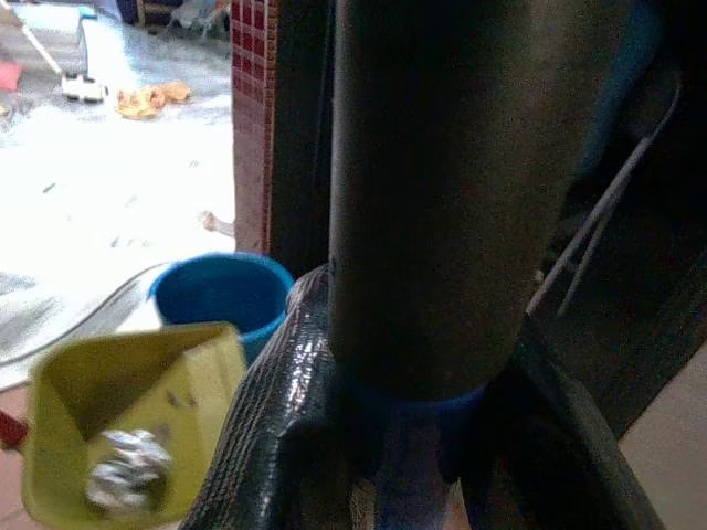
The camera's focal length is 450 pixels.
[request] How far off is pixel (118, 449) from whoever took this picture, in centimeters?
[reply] 62 centimeters
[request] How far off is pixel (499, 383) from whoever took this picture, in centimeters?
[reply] 6 centimeters
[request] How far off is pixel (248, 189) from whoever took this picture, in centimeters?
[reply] 114 centimeters
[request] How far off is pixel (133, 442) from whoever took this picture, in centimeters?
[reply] 63 centimeters
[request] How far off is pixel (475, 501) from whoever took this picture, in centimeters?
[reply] 6 centimeters
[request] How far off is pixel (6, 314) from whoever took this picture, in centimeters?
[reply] 104 centimeters
